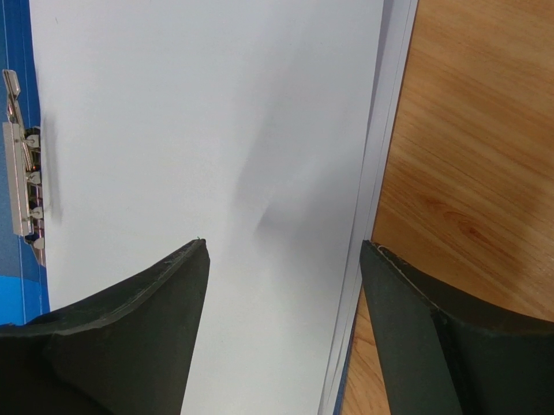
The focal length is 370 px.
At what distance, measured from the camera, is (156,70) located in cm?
18.8

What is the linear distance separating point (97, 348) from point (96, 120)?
0.185 m

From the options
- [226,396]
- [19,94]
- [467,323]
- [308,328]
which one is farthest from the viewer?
[19,94]

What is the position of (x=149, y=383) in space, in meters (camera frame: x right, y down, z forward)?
(-0.030, 0.041, 0.088)

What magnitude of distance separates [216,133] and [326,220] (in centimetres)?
6.7

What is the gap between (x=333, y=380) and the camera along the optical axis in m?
0.170

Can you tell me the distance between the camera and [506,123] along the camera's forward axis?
121mm

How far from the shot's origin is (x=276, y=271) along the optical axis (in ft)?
0.573

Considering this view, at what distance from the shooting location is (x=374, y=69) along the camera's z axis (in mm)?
137

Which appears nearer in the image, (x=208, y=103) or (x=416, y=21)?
(x=416, y=21)

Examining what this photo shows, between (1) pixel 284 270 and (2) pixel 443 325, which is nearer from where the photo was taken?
(2) pixel 443 325

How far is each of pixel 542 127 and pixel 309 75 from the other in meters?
0.084

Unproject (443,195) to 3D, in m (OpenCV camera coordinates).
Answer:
(0.061, -0.004, 0.135)

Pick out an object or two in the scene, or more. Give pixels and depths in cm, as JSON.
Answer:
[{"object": "plain white paper sheet", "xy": [209, 104], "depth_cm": 17.6}]

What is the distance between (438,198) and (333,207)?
0.041m

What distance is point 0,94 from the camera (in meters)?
0.258

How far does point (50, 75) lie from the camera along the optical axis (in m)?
0.231

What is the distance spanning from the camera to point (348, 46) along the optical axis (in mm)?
140
